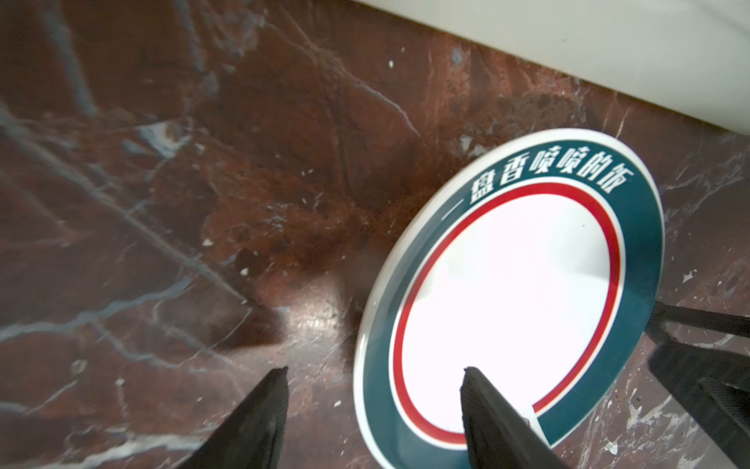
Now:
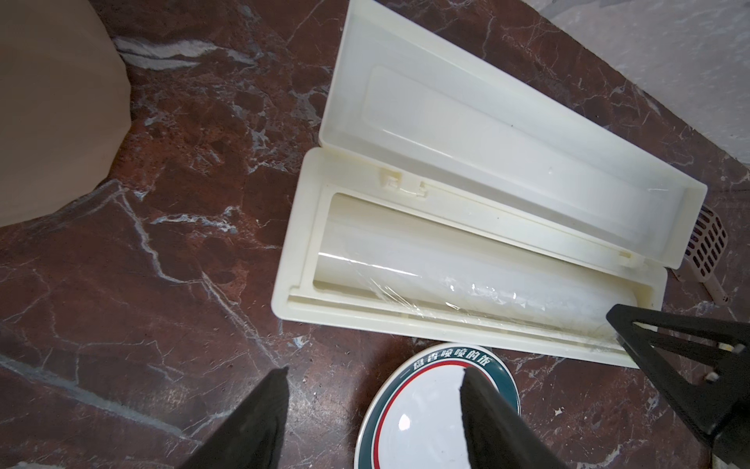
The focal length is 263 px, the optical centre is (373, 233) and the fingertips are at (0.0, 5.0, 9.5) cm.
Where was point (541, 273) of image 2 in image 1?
out of view
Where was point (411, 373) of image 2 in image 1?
[464, 213]
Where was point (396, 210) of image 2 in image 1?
out of view
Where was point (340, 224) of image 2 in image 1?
out of view
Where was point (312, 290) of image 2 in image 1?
out of view
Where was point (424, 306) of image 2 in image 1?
out of view
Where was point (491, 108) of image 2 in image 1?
out of view
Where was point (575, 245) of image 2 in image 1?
out of view
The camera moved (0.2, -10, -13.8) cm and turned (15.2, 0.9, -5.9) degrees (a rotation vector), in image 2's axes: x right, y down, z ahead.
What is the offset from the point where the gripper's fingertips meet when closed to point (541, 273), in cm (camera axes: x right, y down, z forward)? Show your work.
Match in image 1: out of view, so can't triangulate
Estimated depth ≈ 20.6 cm
Right of the camera = (x − centre x) × depth ÷ focal length = (541 − 373) × 20.6 ÷ 263 = 13.2 cm
Down from the camera = (y − centre y) × depth ÷ focal length = (273 − 233) × 20.6 ÷ 263 = 3.1 cm
Offset = (right, down, depth) − fingertips = (13.2, 3.1, 20.6) − (0.0, 5.0, 9.5) = (13.2, -1.9, 11.1) cm
Would closing now pinch that exact spot? no
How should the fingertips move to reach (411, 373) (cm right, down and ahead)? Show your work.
Match in image 1: (464, 213)
Lens distortion: small, but non-square pixels can throw off triangulation
Estimated depth ≈ 24.6 cm
Right of the camera ≈ 3.6 cm
Down from the camera ≈ 12.3 cm
Offset = (right, down, depth) − fingertips = (3.6, 12.3, 24.6) − (0.0, 5.0, 9.5) = (3.6, 7.3, 15.1) cm
Would closing now pinch that exact spot? no
